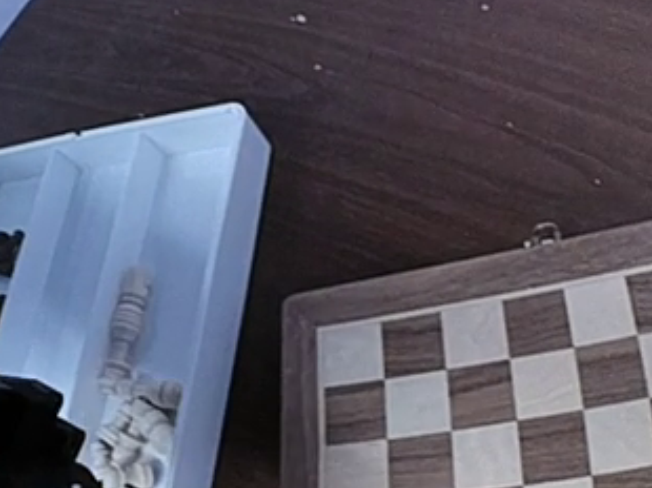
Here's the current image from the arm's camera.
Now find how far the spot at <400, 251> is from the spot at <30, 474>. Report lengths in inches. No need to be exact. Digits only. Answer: 10
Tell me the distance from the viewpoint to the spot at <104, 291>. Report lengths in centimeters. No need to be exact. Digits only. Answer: 43
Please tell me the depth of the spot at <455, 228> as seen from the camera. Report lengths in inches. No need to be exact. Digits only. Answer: 15
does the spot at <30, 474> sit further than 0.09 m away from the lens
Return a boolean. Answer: true
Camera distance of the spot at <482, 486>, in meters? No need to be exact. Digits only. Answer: 0.30
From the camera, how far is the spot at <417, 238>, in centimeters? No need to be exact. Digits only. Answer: 40
